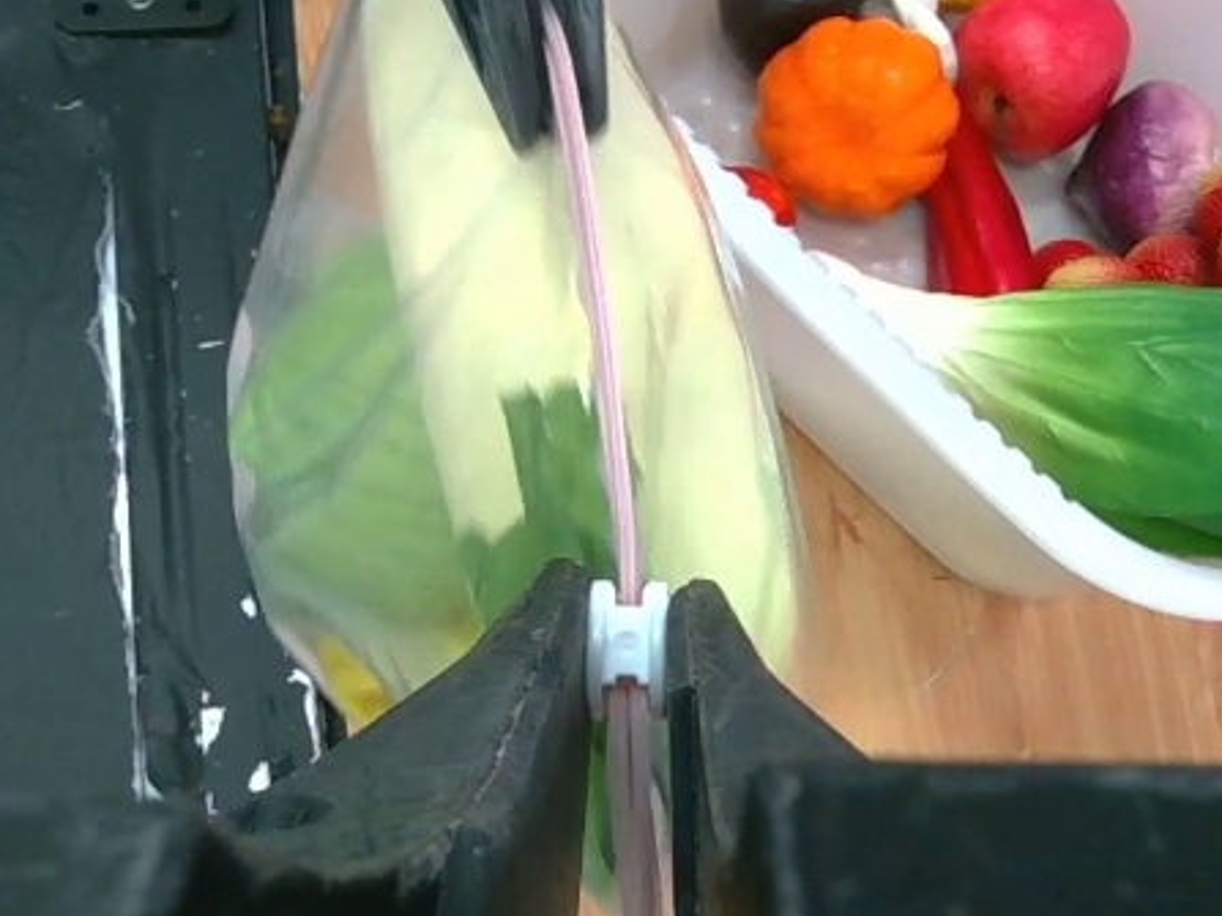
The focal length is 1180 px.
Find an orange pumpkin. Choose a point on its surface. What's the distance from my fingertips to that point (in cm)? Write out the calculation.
Where the fingertips would meet: at (630, 595), depth: about 14.9 cm
Orange pumpkin: at (862, 110), depth: about 45.6 cm
Ahead = object depth - fingertip depth = 45.6 - 14.9 = 30.7 cm
Right of the fingertips: about 7.8 cm
Down from the fingertips: about -15.1 cm
Distance = sqrt(ahead^2 + right^2 + down^2) = sqrt(30.7^2 + 7.8^2 + (-15.1)^2) = 35.1 cm
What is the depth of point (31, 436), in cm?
43.5
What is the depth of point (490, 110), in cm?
19.2
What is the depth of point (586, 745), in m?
0.137
